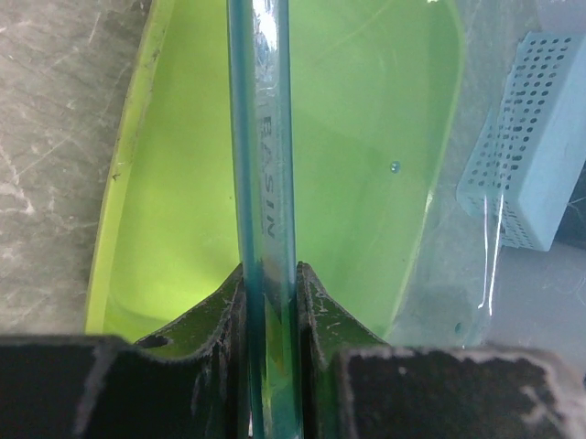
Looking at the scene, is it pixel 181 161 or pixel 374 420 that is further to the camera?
pixel 181 161

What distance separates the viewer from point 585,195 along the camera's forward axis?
67.5 centimetres

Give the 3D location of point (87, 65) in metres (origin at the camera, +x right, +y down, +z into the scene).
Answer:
(-0.128, -0.096, 0.245)

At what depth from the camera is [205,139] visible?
11.98 inches

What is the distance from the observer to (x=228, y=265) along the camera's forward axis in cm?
34.4

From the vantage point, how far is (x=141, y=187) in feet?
0.92

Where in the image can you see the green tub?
(348, 137)

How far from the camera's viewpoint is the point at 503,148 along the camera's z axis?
59.0cm

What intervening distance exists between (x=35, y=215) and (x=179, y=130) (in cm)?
11.0

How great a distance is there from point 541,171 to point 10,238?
25.50 inches

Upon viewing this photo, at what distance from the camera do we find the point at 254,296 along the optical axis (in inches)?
4.55

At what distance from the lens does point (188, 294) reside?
0.33m

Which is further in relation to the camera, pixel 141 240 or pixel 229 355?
pixel 141 240

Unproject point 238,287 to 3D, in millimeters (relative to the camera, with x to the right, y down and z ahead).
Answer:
(-15, 19, 112)

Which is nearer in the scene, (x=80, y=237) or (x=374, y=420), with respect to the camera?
(x=374, y=420)

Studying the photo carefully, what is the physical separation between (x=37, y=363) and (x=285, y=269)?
8.7 centimetres

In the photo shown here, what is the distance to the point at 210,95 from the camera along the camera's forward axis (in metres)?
0.30

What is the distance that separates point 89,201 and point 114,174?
3.39 inches
